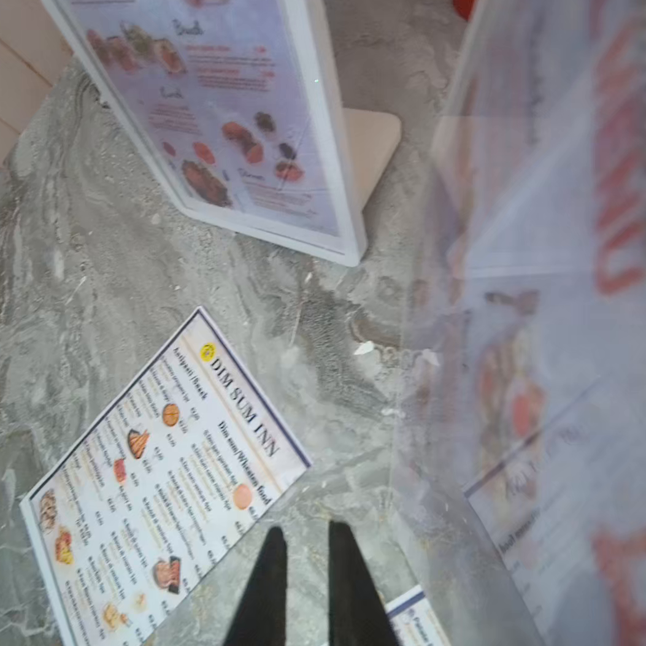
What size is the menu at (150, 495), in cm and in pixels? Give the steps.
Actual size ≈ 21.1 cm
Opposite edges: (51, 602), (256, 384)
Size in pixels = √((256 - 51)² + (602 - 384)²) = 299 px
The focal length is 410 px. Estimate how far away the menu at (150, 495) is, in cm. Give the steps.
Distance from the camera = focal length × actual size / size in pixels = 410 × 21.1 / 299 = 28.9 cm
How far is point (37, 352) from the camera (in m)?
0.375
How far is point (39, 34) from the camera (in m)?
0.502
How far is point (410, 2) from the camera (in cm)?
32.1
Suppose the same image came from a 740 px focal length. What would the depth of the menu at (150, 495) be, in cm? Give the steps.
Distance from the camera = focal length × actual size / size in pixels = 740 × 21.1 / 299 = 52.2 cm
